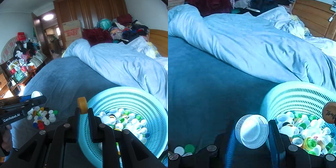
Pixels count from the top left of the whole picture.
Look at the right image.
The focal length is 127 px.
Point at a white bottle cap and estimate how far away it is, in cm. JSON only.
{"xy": [252, 131], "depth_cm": 10.3}
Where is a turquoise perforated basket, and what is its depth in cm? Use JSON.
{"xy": [292, 95], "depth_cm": 43.7}
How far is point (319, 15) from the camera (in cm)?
109.8
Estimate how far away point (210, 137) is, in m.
0.329
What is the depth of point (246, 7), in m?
1.408
